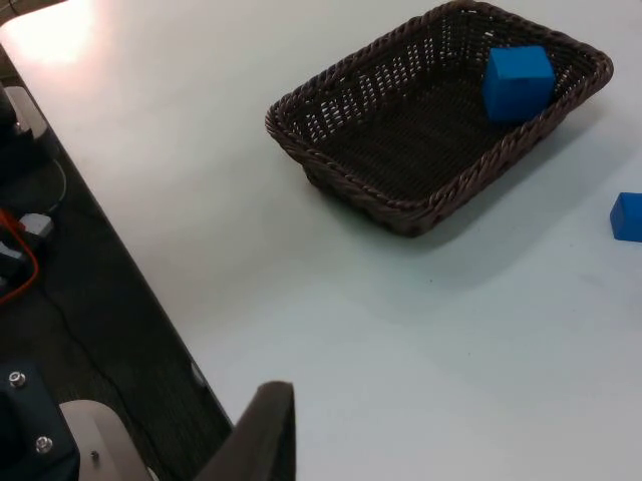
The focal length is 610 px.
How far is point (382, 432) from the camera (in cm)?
41.0
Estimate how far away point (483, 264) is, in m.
0.502
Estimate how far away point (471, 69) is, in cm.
65.7
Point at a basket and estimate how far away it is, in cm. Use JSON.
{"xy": [340, 189], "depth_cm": 48.7}
